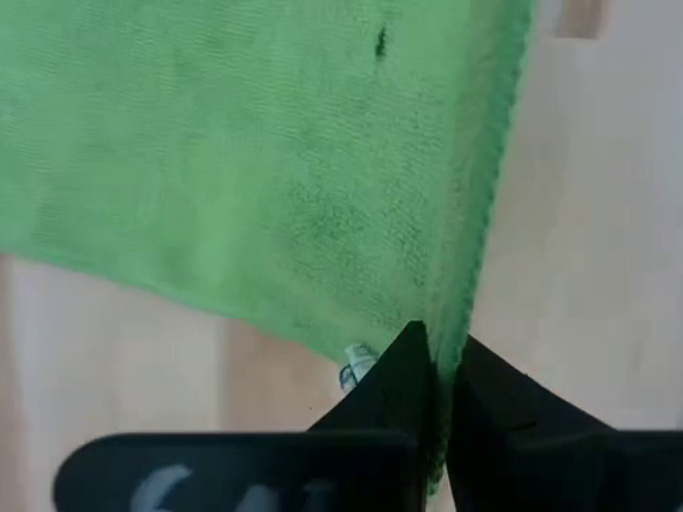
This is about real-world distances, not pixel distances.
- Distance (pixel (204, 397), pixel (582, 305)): 17.1 cm
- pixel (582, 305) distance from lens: 19.4 cm
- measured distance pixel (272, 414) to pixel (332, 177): 10.8 cm
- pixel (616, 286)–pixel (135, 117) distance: 20.7 cm
